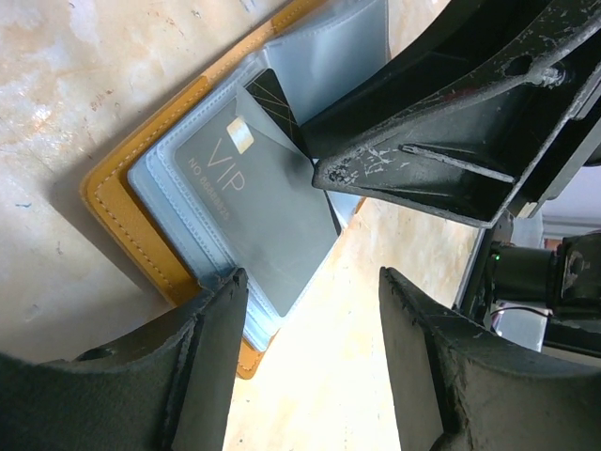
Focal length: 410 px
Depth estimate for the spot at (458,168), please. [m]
~0.162 m
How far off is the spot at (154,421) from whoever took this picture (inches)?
~2.6 in
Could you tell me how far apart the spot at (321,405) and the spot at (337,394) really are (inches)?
~0.6 in
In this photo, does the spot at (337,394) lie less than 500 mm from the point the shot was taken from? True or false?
true
